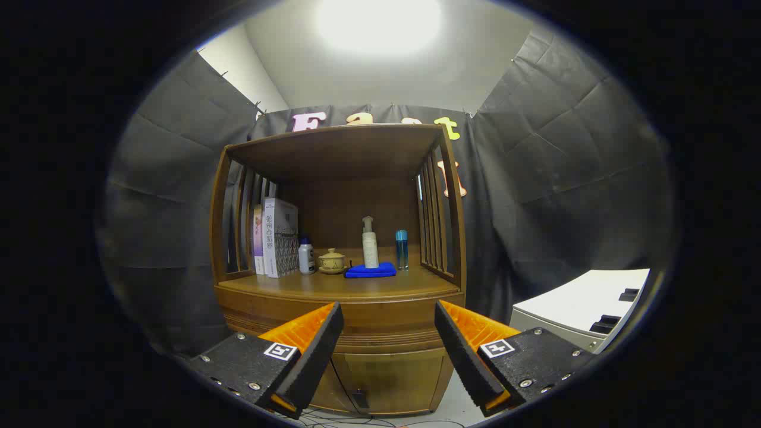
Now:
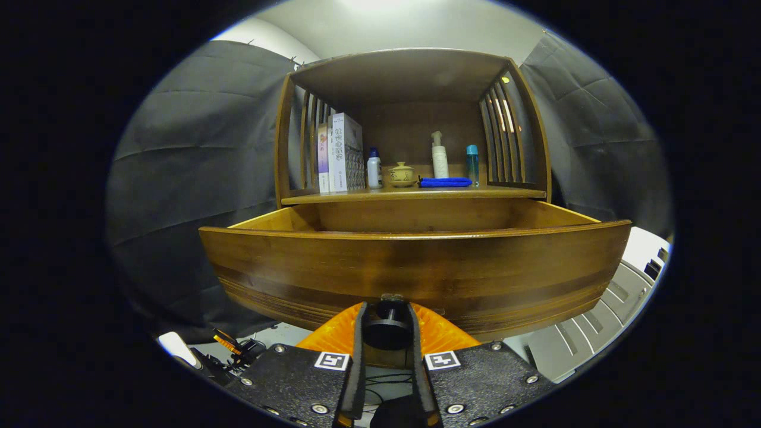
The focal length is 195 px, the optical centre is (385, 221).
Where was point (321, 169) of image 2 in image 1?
[256, 252]
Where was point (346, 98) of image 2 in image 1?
[283, 173]
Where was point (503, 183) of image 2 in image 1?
[430, 268]
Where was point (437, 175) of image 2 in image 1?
[366, 261]
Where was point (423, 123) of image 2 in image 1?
[356, 203]
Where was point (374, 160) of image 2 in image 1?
[305, 248]
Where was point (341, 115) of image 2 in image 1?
[272, 201]
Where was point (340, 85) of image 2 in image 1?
[277, 164]
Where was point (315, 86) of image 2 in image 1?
[252, 161]
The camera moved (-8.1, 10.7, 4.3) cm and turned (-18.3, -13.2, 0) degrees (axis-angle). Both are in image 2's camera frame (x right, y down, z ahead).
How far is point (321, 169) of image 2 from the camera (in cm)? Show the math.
Same point in image 1: (256, 252)
Lens distortion: too large to triangulate
Estimated depth ≈ 52.1 cm
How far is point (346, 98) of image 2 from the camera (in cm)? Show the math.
Same point in image 1: (283, 173)
Lens distortion: too large to triangulate
Estimated depth ≈ 52.7 cm
